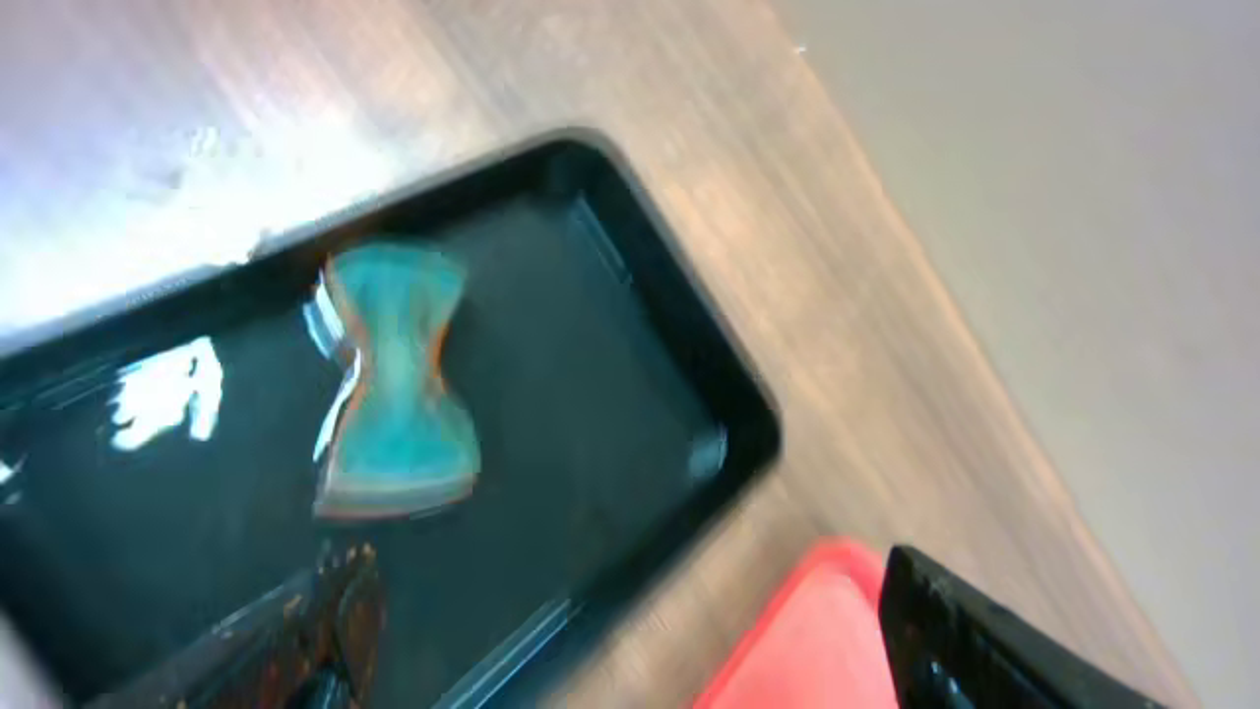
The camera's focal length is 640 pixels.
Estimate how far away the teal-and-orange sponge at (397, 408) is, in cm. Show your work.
Actual size ≈ 10.8 cm
Edge pixels: (397, 241), (397, 516)
Size in the image = 516 − 241 = 275 px
Distance = focal length × actual size / size in the image = 640 × 10.8 / 275 = 25.1 cm
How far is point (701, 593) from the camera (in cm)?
31.1
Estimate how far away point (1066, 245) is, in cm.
40.8
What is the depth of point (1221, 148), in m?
0.33
